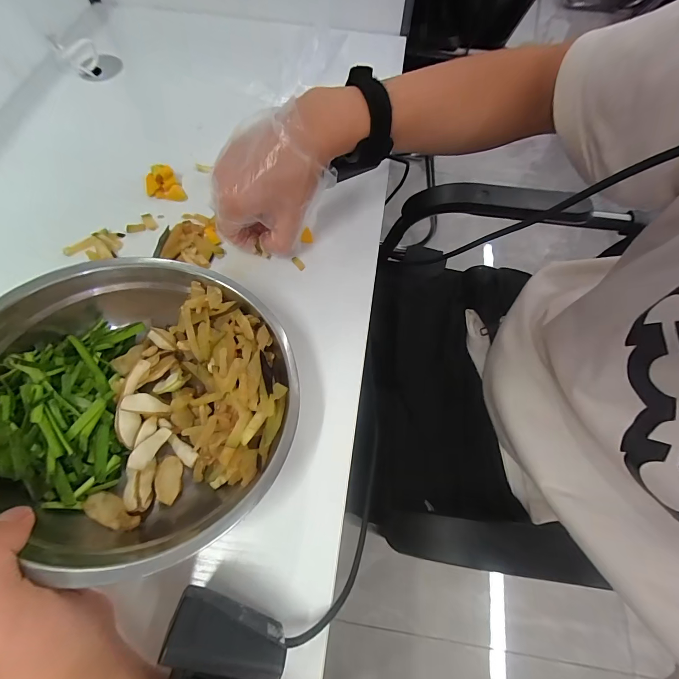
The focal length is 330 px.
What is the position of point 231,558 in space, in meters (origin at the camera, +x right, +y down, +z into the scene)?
(-0.077, 0.156, 0.234)

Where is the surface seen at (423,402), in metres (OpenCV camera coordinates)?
(0.119, 0.090, 0.467)

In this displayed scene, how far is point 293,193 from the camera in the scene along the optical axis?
27.8cm

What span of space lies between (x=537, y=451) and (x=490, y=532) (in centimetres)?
9.4

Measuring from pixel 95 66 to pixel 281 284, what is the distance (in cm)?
44.5

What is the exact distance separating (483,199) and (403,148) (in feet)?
0.755

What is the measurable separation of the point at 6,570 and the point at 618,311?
42.3 centimetres

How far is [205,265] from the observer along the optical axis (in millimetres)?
329

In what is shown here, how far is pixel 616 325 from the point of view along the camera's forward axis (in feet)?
0.913

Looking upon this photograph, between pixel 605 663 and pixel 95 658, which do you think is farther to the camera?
pixel 605 663

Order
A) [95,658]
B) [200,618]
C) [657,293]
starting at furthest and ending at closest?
[657,293]
[200,618]
[95,658]

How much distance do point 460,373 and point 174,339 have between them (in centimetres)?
36.9

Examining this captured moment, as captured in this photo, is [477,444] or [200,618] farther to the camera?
[477,444]

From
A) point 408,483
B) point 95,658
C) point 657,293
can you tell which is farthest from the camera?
point 408,483

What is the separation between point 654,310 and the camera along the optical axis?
0.242 m

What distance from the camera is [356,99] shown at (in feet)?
0.886

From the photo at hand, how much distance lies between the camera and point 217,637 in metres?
0.190

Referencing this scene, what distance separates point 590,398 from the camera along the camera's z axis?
0.283 m

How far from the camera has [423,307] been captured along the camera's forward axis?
18.92 inches

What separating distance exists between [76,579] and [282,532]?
0.404 ft

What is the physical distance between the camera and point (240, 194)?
0.874ft

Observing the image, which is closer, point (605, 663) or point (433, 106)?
point (433, 106)

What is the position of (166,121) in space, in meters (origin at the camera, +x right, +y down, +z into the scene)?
(-0.287, -0.362, 0.547)
